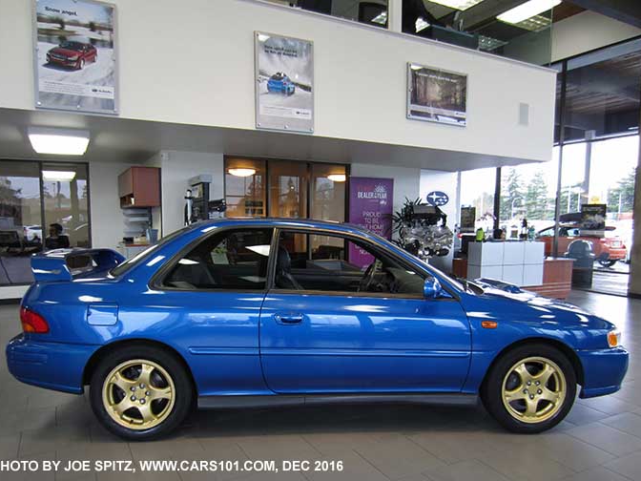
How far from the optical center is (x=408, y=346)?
2637mm

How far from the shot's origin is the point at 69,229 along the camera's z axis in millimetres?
8007

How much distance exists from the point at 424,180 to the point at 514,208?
13.2 ft

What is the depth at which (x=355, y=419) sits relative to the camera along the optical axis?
300 centimetres

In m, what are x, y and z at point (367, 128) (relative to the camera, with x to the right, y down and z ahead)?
(0.69, -1.63, 5.84)

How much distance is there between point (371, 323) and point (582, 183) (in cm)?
1019

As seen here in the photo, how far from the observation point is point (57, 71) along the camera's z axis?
4217 mm

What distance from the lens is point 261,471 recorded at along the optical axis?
2341 mm

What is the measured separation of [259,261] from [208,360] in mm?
721

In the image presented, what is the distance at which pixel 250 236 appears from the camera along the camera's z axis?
2810 millimetres

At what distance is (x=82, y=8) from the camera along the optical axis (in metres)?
4.28

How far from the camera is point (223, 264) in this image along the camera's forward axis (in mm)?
2988

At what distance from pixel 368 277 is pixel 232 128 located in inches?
116

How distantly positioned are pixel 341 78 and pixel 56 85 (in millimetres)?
3407

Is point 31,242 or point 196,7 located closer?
point 196,7

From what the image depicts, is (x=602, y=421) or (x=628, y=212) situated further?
(x=628, y=212)

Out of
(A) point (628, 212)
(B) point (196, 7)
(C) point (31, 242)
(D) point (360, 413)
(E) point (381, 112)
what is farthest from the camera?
(A) point (628, 212)

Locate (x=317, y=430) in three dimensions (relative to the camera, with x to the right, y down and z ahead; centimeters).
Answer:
(-2, 134, 282)

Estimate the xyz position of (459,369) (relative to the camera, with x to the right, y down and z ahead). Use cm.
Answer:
(93, 86, 269)

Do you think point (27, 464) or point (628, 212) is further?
point (628, 212)

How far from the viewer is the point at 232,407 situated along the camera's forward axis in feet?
8.51

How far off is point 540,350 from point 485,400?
0.51 metres

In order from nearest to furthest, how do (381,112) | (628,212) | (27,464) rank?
(27,464) → (381,112) → (628,212)
